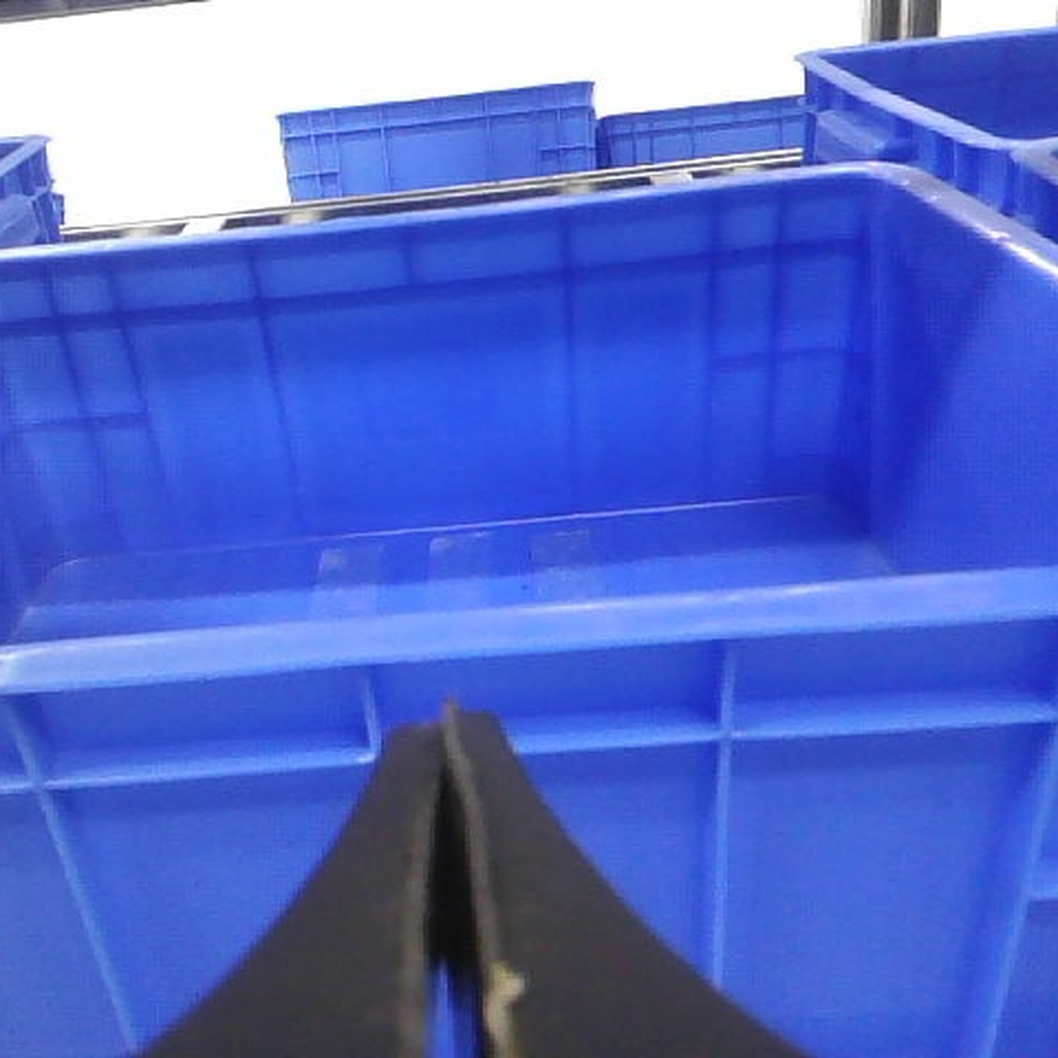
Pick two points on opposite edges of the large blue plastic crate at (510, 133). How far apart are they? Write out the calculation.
Actual size ~ 39.9 cm
Edge pixels: (284, 159), (593, 124)
Size in pixels = sqrt((593 - 284)**2 + (159 - 124)**2) = 311 px
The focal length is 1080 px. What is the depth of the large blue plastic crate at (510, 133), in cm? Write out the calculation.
Depth = focal length * actual size / size in pixels = 1080 * 39.9 / 311 = 138.6 cm
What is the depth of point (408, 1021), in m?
0.065
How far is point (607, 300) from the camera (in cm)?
47.8
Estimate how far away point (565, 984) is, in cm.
6.8
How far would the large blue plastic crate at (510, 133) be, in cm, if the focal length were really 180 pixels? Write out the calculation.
Depth = focal length * actual size / size in pixels = 180 * 39.9 / 311 = 23.1 cm
